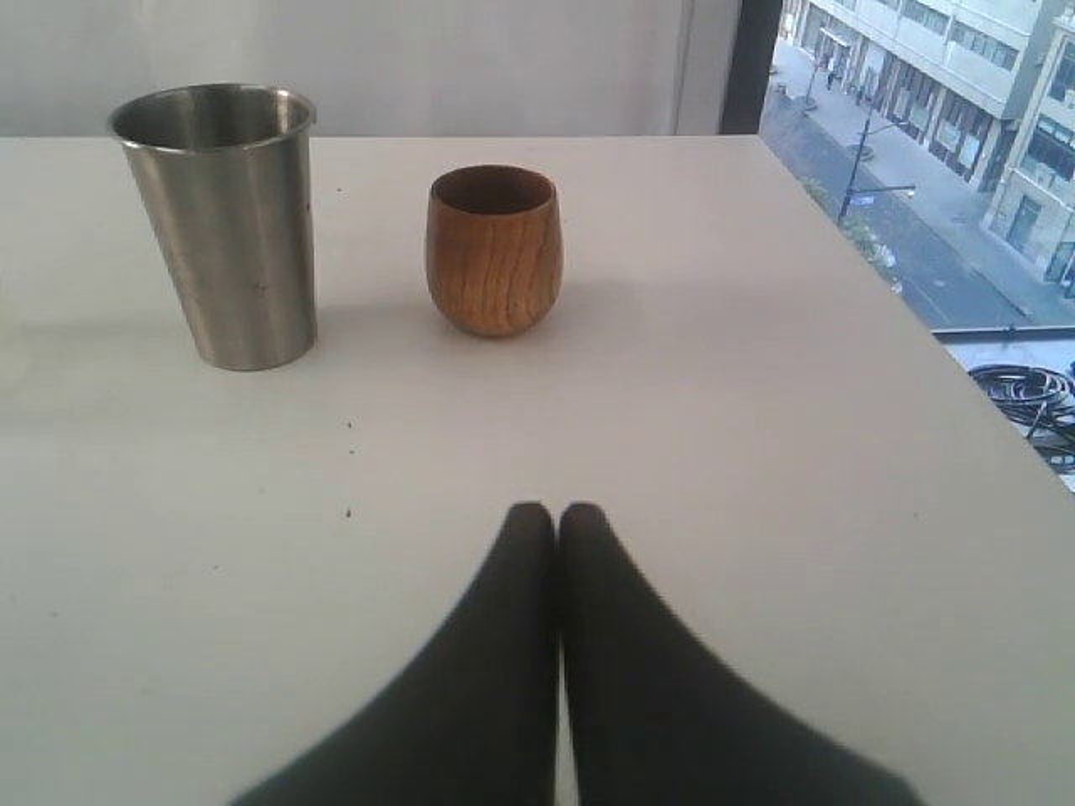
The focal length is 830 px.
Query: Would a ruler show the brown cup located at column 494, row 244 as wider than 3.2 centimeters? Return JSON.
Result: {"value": true}
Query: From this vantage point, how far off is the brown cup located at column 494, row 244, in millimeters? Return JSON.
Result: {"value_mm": 408}
